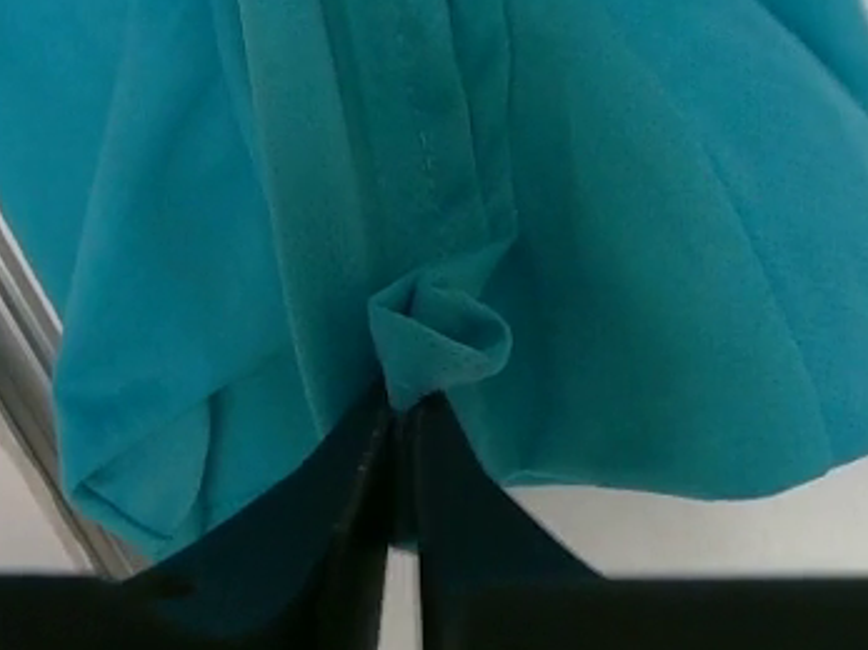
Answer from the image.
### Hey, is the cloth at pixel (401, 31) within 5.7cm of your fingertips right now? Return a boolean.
False

